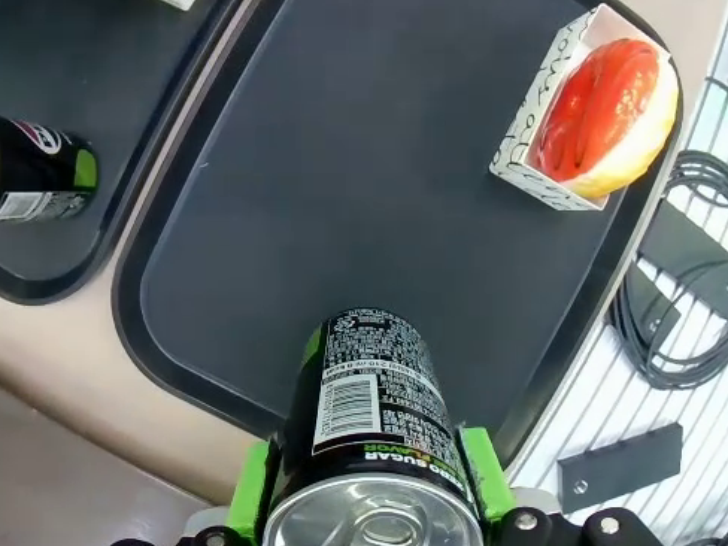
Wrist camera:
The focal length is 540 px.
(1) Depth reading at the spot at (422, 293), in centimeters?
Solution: 31.1 centimeters
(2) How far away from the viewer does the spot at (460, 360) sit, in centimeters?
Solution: 31.8 centimeters
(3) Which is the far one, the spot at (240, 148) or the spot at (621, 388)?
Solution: The spot at (621, 388)
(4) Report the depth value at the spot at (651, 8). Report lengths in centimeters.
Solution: 30.3 centimeters
